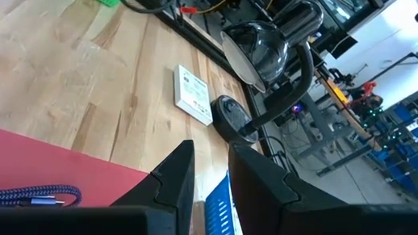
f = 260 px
Of the surface at 415,15 and the surface at 342,123, the one sitting further away is the surface at 415,15.
Relative to the camera, the surface at 166,13 sits at a depth of 2.2 ft.
The distance of the surface at 318,111 from the surface at 415,15 is about 7.4 ft.
Between the surface at 168,147 and the surface at 318,111, the lens is nearest to the surface at 168,147.
The image puts the surface at 391,89 at a depth of 12.7 ft.
The surface at 328,111 appears at a camera distance of 11.6 ft.
